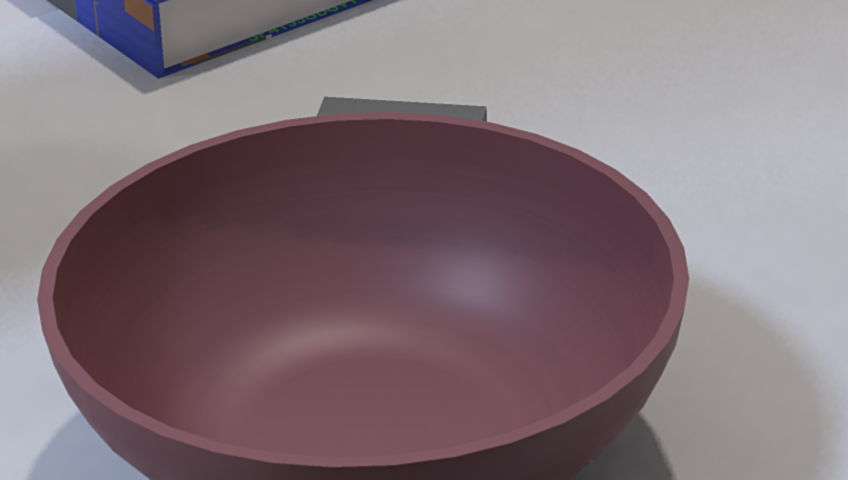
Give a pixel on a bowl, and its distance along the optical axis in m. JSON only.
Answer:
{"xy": [365, 304], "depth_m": 0.655}

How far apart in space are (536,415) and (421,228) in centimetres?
5.6

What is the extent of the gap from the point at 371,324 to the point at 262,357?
0.03m

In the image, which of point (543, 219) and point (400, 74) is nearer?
point (543, 219)

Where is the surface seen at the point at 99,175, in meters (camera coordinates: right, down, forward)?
(-0.076, -0.015, 0.719)

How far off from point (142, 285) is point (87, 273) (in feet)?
0.06

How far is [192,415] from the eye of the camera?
626 millimetres

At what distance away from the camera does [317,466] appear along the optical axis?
1.806 feet

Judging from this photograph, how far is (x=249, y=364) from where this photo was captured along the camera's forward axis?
643mm

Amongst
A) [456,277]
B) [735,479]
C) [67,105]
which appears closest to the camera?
[735,479]

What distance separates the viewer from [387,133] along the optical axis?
657 mm

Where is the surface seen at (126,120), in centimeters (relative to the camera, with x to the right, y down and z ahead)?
(-7.2, -2.9, 74.1)

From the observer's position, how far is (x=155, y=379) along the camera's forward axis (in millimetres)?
627

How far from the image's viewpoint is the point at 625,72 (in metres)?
0.75

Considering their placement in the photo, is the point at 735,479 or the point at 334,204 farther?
the point at 334,204

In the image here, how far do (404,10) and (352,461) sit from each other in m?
0.25

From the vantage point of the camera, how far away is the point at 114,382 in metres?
0.62

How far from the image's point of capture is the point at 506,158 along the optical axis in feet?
2.13
